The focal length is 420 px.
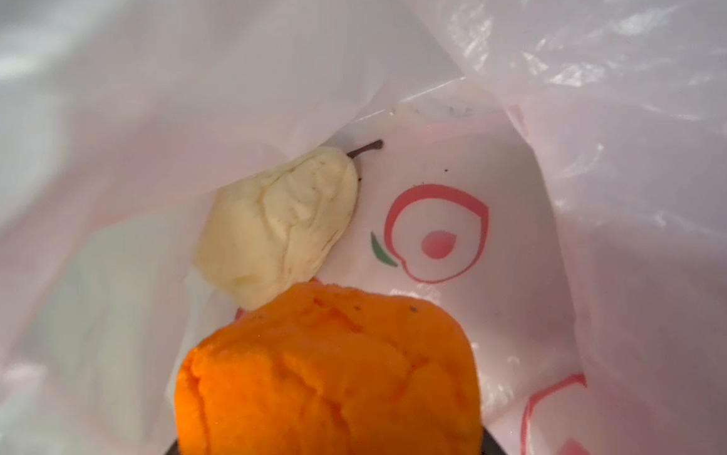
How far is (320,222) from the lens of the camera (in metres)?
0.222

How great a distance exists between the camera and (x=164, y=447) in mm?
215

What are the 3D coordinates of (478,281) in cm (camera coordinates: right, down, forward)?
(4.9, 2.1, 19.0)

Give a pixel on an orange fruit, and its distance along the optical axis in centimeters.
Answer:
[327,418], 6.5 centimeters

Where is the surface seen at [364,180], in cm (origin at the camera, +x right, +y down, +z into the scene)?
(0.0, -2.4, 23.0)

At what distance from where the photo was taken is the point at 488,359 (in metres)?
0.182

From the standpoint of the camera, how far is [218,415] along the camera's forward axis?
71mm

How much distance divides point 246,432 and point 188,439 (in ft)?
0.047

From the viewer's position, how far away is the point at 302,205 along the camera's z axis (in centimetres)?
21.7

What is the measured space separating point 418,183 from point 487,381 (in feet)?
0.293

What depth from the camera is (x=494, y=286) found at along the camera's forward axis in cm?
18.4

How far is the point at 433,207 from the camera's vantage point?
210mm

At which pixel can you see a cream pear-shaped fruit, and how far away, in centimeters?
[278,227], 21.2 centimeters

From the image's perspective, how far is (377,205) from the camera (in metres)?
0.223
